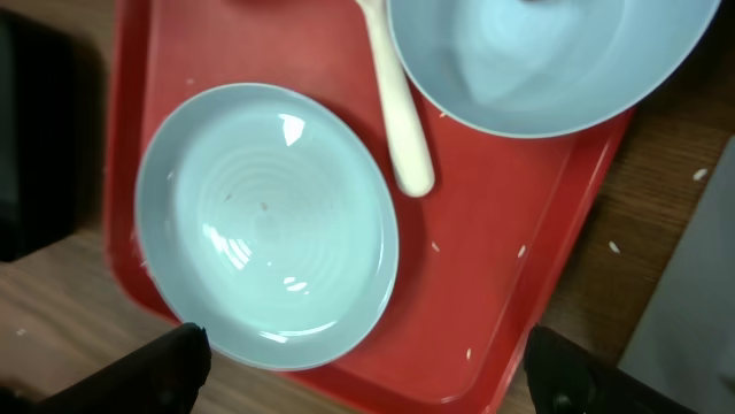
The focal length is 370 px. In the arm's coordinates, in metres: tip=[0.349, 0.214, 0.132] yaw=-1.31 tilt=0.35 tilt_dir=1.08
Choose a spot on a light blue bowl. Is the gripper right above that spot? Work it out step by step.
Light blue bowl: at (267, 228)
Spot straight below the gripper: (422, 224)
Offset right in the image ≈ -0.104 m
Offset up in the image ≈ -0.010 m
Image right, in the arm's axes = (cos(yaw), sin(yaw)) = (cos(-1.31), sin(-1.31)) = (0.258, -0.966)
Image up, in the arm's axes = (-sin(yaw), cos(yaw)) = (0.966, 0.258)
Move = offset right × image right + offset up × image up = -0.104 × (0.258, -0.966) + (-0.010) × (0.966, 0.258) = (-0.036, 0.098) m
Goal = tip + move = (0.349, 0.214) + (-0.036, 0.098) = (0.313, 0.312) m
Length of the move = √((-0.036)² + 0.098²) = 0.104 m
Lined up (within 0.02 m)? 0.104 ≥ 0.02, so no
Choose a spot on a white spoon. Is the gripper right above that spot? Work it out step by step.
White spoon: at (407, 139)
Spot straight below the gripper: (422, 224)
Offset right in the image ≈ -0.010 m
Offset up in the image ≈ 0.049 m
Image right, in the arm's axes = (cos(yaw), sin(yaw)) = (cos(-1.31), sin(-1.31)) = (0.258, -0.966)
Image up, in the arm's axes = (-sin(yaw), cos(yaw)) = (0.966, 0.258)
Move = offset right × image right + offset up × image up = -0.010 × (0.258, -0.966) + 0.049 × (0.966, 0.258) = (0.045, 0.022) m
Goal = tip + move = (0.349, 0.214) + (0.045, 0.022) = (0.394, 0.236) m
Length of the move = √(0.045² + 0.022²) = 0.050 m
Lined up (within 0.02 m)? 0.050 ≥ 0.02, so no
